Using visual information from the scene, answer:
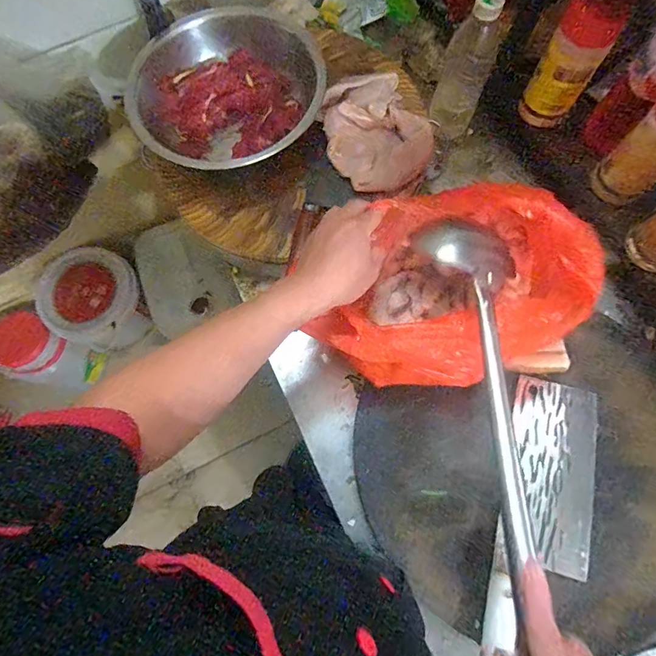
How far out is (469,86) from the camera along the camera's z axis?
0.61 metres

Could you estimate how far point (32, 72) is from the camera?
595 millimetres

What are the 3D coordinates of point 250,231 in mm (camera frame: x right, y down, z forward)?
(-103, -130, 580)

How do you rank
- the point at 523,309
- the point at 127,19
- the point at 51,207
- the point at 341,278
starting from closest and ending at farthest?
1. the point at 341,278
2. the point at 523,309
3. the point at 127,19
4. the point at 51,207

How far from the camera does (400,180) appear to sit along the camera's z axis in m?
0.57

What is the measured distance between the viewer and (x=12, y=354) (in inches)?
48.70

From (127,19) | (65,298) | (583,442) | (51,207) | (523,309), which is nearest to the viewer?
(523,309)

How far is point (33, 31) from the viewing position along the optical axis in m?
0.56

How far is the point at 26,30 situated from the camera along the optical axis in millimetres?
556

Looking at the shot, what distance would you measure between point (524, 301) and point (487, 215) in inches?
4.62

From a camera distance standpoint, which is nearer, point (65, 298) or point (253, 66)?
point (253, 66)

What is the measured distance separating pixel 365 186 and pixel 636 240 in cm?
33.4

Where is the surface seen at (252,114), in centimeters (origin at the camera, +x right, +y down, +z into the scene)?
(-10.7, -30.2, 59.9)

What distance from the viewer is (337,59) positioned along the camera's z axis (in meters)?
0.63

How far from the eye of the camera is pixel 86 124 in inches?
26.31

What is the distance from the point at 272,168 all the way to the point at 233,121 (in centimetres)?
10.2

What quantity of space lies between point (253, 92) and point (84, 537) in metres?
0.62

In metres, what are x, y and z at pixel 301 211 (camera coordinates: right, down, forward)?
(-0.034, -0.153, 0.566)

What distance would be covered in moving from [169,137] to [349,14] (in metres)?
0.36

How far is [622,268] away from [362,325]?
1.222 ft

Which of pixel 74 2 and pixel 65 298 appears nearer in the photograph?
pixel 74 2

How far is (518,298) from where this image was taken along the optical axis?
513 mm

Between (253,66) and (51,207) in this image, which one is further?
(51,207)
